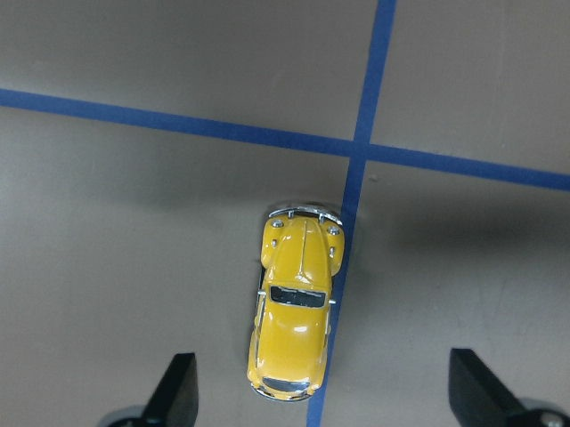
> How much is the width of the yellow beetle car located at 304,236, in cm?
4.1 cm
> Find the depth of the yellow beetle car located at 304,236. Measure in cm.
23.0 cm
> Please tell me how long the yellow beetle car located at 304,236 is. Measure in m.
0.120 m
